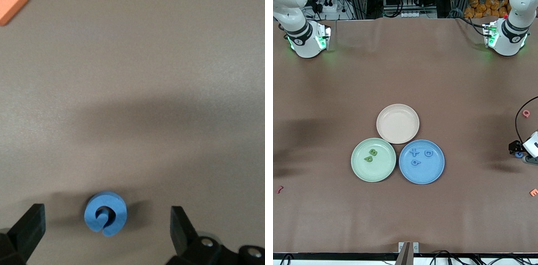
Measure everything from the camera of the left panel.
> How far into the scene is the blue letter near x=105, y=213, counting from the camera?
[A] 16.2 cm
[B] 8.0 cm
A
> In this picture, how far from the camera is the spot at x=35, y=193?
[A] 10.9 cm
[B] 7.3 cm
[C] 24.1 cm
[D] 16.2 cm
D
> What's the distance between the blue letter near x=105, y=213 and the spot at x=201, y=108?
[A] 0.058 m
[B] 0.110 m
B
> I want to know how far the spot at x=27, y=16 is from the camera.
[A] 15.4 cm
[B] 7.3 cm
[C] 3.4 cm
A
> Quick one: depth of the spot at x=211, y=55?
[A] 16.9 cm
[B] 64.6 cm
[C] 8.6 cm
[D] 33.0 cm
A
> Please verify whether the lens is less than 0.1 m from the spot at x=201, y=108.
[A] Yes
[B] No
B
